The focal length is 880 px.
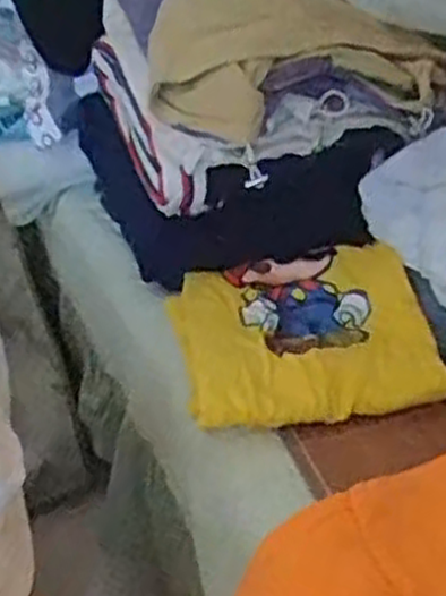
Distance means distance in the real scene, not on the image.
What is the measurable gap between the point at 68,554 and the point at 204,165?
1.966 ft

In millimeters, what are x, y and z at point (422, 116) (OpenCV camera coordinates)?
(175, -159, 776)

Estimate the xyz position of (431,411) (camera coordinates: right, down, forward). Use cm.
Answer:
(17.0, 9.3, 71.2)

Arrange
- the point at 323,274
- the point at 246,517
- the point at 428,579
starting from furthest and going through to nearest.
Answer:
the point at 323,274, the point at 246,517, the point at 428,579

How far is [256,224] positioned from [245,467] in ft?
0.721

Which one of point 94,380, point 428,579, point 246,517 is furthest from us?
point 94,380

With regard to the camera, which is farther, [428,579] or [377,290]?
[377,290]

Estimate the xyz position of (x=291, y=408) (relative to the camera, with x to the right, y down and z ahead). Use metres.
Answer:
(0.055, 0.088, 0.700)

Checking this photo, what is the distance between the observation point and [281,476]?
68.9 centimetres

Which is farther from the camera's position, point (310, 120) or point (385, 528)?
point (310, 120)

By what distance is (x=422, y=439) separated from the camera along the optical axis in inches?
27.57

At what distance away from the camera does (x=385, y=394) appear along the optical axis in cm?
72.1

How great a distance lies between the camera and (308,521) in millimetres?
615

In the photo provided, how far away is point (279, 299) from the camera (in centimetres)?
78.4

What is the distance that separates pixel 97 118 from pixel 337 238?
0.264 meters

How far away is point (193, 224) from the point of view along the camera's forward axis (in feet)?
2.631

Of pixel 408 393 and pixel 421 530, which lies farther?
pixel 408 393

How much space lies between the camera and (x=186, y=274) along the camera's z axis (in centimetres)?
81.9

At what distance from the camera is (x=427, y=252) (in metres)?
0.771

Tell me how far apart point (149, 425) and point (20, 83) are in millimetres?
421

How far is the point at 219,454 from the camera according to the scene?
73.3 cm

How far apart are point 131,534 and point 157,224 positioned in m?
0.449

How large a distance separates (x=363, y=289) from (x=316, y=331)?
57mm
